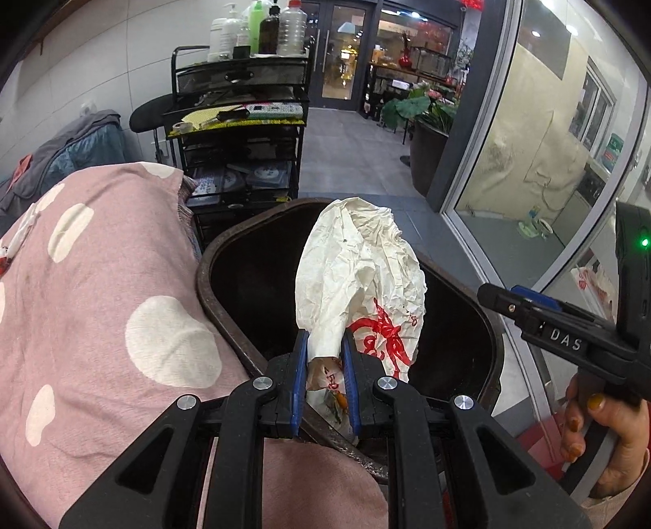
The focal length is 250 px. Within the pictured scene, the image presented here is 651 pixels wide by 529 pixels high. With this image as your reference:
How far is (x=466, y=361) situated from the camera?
0.243 metres

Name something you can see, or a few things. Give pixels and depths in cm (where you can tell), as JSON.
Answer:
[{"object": "black wire cart", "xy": [240, 134]}, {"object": "dark brown trash bin", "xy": [212, 285], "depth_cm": 21.0}, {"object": "paper bag", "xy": [358, 285], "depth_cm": 13.0}]

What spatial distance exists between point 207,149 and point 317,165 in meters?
1.550

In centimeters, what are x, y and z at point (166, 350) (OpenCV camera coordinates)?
(-9.0, 4.3, 11.4)

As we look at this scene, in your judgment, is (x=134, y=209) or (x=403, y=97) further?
(x=403, y=97)

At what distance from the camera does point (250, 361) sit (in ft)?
0.545

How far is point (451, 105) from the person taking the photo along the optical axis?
5.172ft

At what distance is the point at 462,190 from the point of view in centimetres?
128.5

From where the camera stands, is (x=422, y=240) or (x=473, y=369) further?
(x=422, y=240)

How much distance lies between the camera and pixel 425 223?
1.409 metres

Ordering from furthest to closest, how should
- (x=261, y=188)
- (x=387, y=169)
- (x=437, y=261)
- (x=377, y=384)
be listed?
(x=387, y=169), (x=437, y=261), (x=261, y=188), (x=377, y=384)

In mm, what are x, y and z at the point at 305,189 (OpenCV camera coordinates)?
(-153, -596, 1715)

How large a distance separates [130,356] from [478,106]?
1.524 meters

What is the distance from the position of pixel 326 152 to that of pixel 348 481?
2475 millimetres

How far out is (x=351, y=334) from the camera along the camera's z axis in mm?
113

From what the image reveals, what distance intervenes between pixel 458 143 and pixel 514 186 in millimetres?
604

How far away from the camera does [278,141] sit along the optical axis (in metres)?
0.612

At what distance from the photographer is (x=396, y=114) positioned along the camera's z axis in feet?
5.082
